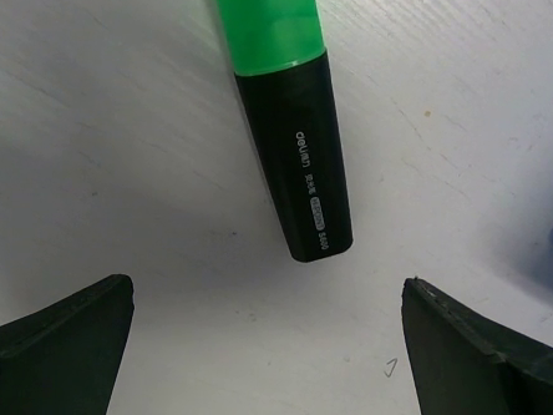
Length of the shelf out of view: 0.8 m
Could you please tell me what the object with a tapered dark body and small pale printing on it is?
A highlighter marker
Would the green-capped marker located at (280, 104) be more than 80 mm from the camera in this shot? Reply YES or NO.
YES
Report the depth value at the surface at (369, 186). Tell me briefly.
Estimated at 180 mm.
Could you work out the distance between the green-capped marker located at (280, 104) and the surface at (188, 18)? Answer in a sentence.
That's roughly 36 mm.
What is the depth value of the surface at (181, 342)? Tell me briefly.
Estimated at 206 mm.
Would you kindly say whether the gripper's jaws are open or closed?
Open
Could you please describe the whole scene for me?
A black and green highlighter lies on a pale, scuffed surface with a few small specks and marks. The two dark jaws of a gripper reach in from the lower left and lower right corners, with nothing held between them.
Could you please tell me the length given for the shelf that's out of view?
0.8 m
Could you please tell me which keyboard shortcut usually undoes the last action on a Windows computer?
Ctrl+Z
